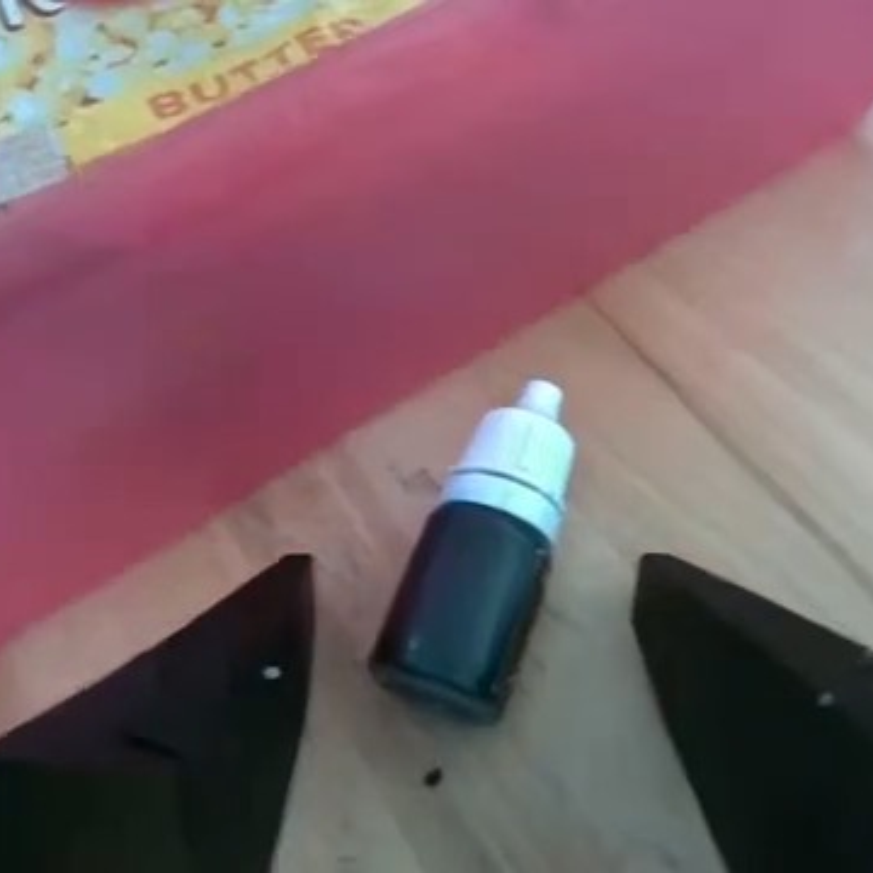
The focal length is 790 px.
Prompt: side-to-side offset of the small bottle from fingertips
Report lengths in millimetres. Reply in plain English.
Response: About 1 millimetre left, I think.

